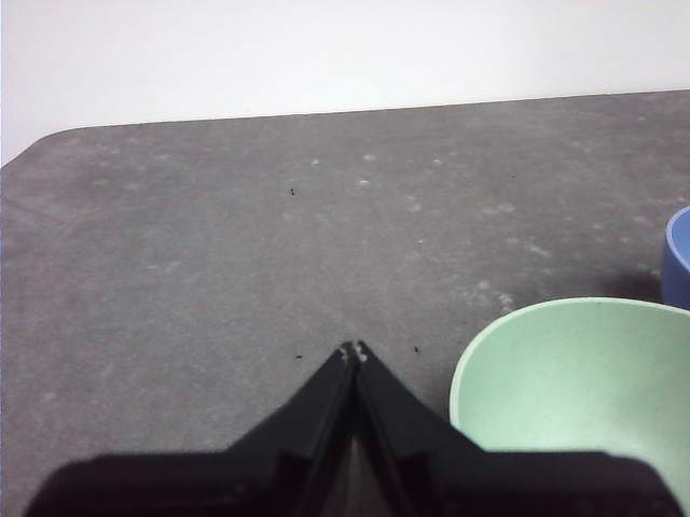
Query: what is distance of the surface at (x=405, y=95) to the camera
Give it in millimeters. Roughly is fine.
Result: 777 mm
Query: Can you tell how far the surface at (x=543, y=243) is from the camera, in millimeters? Roughly is fine.
Result: 416 mm
Query: From where the camera is, is the surface at (x=141, y=251) the more distant one compared to the surface at (x=623, y=337)? Yes or no?
Result: yes
Query: How far from the camera would you say the surface at (x=91, y=306) is, in millimeters? Roughly is fine.
Result: 360 mm
Query: distance camera the surface at (x=30, y=247)
Give it in millimeters. Roughly is fine.
Result: 438 mm
